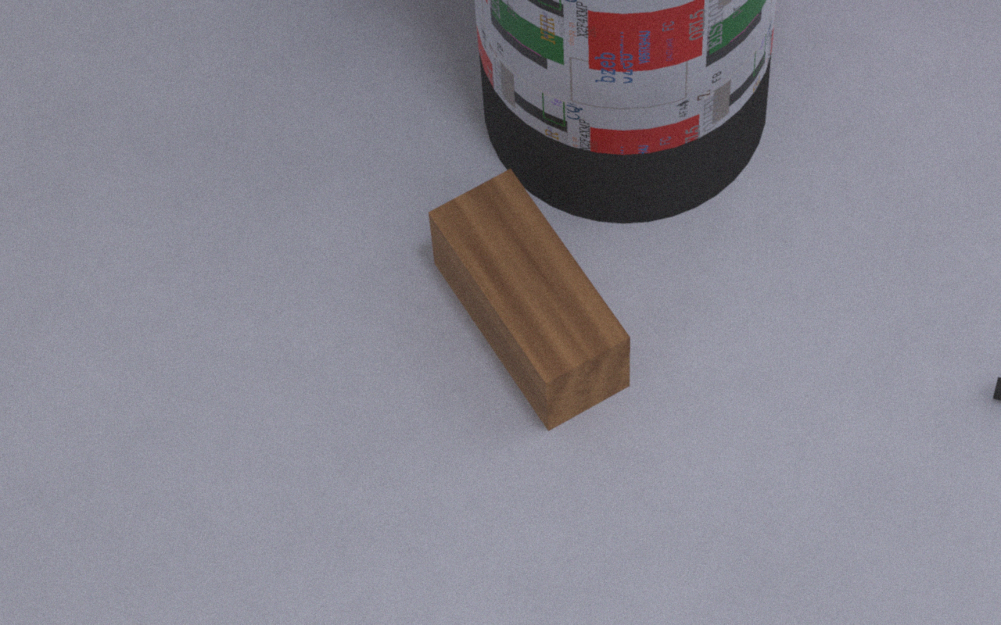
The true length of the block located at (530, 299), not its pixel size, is 73 mm.
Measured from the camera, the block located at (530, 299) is 793 mm away.
